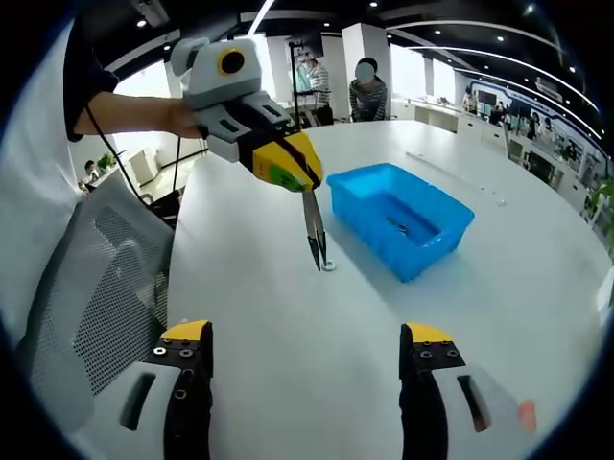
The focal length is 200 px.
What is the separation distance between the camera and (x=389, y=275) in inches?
7.74

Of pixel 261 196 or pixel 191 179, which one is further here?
pixel 191 179

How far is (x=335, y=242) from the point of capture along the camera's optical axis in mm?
244

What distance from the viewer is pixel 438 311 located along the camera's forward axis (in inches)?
6.09

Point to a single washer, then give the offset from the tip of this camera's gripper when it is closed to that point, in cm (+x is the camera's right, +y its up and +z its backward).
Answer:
[328, 265], offset (1.8, 2.8, -9.1)

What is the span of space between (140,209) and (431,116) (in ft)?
11.417

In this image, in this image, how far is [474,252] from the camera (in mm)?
200

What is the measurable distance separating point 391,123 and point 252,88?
0.928 m

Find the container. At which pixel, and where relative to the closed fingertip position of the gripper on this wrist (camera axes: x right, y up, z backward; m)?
(432, 241), offset (0.102, 0.056, -0.025)

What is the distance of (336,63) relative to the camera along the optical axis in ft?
10.377

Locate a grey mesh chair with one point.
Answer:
(91, 288)

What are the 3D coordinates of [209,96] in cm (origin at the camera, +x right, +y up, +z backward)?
(-8.8, 12.3, -13.4)

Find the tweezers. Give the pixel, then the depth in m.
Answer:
(316,231), 0.172 m

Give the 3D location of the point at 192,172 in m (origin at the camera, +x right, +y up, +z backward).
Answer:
(-0.358, 0.190, -0.535)

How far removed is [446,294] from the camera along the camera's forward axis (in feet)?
0.546

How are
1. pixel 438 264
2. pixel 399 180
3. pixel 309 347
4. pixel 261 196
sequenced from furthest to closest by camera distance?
pixel 261 196 → pixel 399 180 → pixel 438 264 → pixel 309 347

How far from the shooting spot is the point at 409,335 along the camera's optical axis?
0.119 m

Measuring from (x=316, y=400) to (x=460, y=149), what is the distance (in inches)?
31.54

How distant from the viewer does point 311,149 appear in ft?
0.492

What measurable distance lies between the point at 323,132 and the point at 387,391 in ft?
2.527

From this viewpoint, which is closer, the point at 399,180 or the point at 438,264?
the point at 438,264
